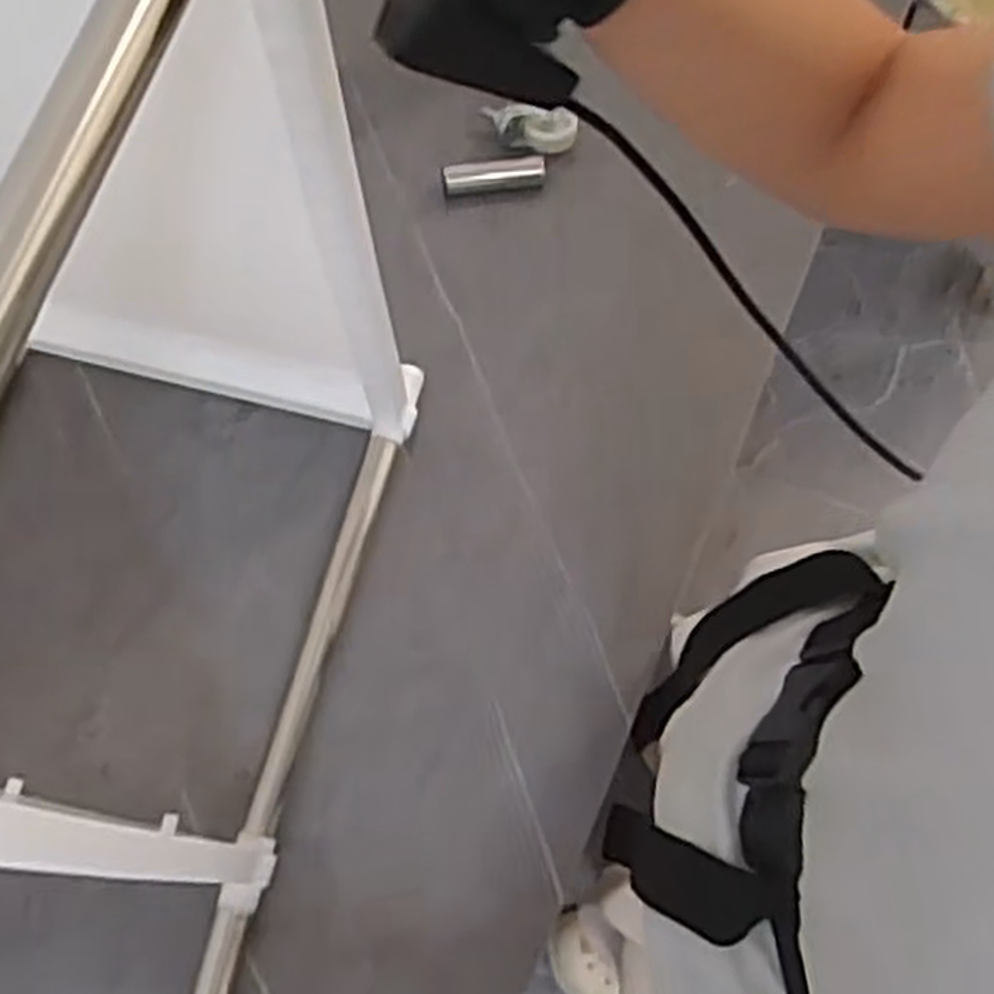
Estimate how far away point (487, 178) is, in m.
0.80
